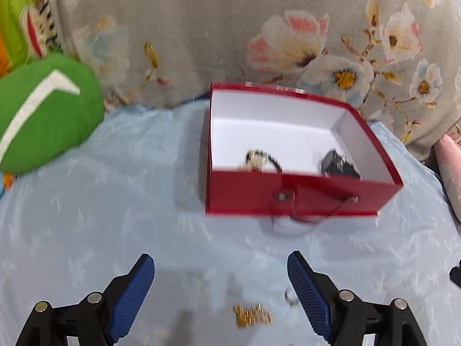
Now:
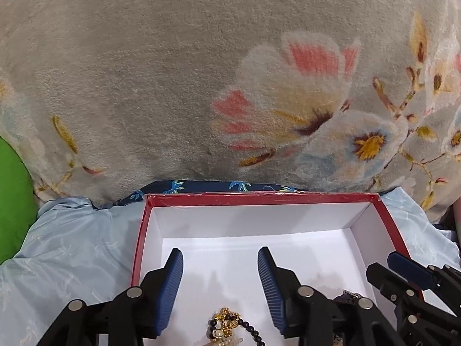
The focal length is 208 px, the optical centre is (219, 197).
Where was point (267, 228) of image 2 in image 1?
[279, 116]
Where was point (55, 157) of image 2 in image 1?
[136, 71]
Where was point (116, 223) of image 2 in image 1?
[178, 114]
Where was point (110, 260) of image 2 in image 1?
[176, 130]
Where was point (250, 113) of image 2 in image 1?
[268, 51]
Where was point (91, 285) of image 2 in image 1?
[161, 143]
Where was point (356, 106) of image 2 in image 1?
[331, 52]
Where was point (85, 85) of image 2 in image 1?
[175, 26]
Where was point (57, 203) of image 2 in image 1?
[124, 110]
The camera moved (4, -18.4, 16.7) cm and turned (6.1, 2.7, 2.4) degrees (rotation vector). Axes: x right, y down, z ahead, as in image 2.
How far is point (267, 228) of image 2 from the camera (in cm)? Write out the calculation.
In image 1: (279, 116)
Lens distortion: too large to triangulate
Depth ≈ 28.5 cm
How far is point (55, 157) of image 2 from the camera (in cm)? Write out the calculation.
In image 1: (136, 71)
Lens distortion: too large to triangulate
Depth ≈ 26.2 cm
